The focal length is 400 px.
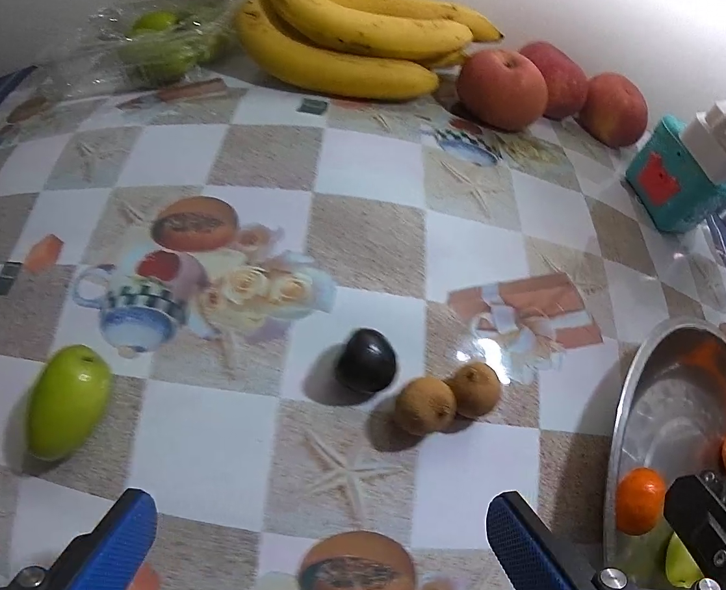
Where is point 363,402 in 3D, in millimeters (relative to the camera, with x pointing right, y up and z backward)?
(1, -49, -179)

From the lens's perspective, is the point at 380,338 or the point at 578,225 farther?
the point at 578,225

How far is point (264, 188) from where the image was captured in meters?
0.23

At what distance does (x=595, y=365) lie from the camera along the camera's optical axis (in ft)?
0.69

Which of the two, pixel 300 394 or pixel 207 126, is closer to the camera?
pixel 300 394

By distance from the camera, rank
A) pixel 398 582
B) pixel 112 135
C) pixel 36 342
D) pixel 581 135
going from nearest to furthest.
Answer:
1. pixel 398 582
2. pixel 36 342
3. pixel 112 135
4. pixel 581 135

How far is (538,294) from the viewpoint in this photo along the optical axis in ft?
0.74

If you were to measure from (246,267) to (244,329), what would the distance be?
1.42 inches

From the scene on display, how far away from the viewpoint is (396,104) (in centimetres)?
29.6

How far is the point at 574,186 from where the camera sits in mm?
282

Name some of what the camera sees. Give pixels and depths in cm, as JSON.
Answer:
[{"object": "dark plum", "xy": [367, 360], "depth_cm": 16.8}, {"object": "green mango", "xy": [68, 402], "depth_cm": 12.9}, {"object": "checked tablecloth", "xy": [207, 418], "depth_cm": 16.5}]

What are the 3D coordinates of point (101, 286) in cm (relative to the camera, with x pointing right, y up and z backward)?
(-14.4, 1.1, -18.8)

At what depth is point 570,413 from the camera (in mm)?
192

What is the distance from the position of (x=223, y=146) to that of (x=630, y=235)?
31.1 centimetres

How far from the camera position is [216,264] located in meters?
0.20

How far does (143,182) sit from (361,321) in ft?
0.55

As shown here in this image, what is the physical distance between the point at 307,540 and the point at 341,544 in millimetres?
15

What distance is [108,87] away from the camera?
28.4 centimetres
